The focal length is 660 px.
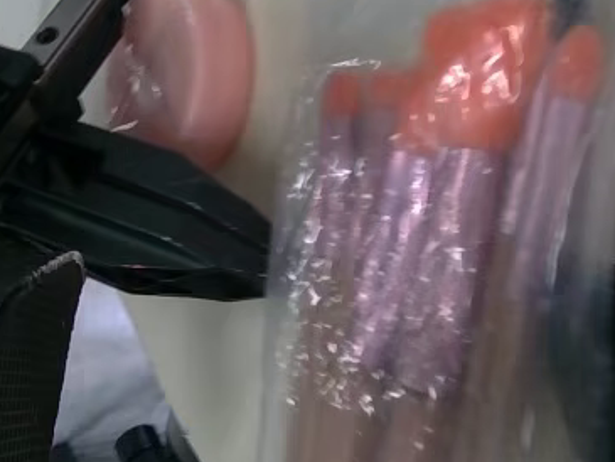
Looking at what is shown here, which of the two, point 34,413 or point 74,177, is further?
point 74,177

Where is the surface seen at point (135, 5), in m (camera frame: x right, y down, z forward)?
(-0.048, -0.063, 0.181)

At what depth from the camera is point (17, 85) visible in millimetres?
137

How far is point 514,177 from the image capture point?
0.10 metres

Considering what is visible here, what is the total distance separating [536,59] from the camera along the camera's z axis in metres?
0.09

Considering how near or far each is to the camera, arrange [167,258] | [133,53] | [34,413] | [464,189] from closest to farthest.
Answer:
[34,413], [464,189], [167,258], [133,53]

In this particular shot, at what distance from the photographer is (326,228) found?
0.411 ft

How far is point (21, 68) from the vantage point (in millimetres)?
139

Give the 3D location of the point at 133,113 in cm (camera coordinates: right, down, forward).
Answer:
(-5.0, -3.3, 18.5)

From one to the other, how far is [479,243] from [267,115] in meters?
0.08

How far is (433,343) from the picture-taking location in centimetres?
9.9

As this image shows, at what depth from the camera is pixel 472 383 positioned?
97mm

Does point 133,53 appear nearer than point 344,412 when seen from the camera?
No

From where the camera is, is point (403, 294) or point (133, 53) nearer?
point (403, 294)

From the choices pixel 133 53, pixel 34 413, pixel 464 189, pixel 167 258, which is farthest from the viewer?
pixel 133 53

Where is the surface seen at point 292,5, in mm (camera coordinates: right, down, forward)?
(-4, -54, 158)

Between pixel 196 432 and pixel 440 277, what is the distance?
0.369 ft

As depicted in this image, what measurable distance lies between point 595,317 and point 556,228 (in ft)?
0.04

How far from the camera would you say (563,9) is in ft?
0.31

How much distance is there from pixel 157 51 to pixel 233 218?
66 mm

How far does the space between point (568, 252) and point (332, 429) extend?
0.05 metres

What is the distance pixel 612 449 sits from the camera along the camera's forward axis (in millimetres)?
85
